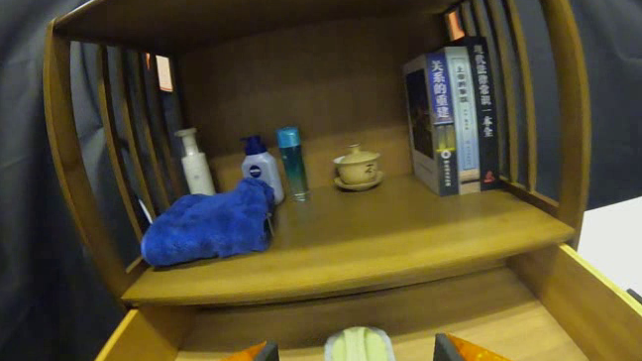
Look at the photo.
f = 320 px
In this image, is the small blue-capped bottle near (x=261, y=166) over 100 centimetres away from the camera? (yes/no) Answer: no
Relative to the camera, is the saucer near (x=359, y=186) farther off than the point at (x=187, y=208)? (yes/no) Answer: yes
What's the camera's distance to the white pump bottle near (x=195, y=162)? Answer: 53.3 centimetres
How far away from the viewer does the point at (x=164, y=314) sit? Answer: 35.4 centimetres
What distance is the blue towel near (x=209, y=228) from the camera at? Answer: 35.9 centimetres
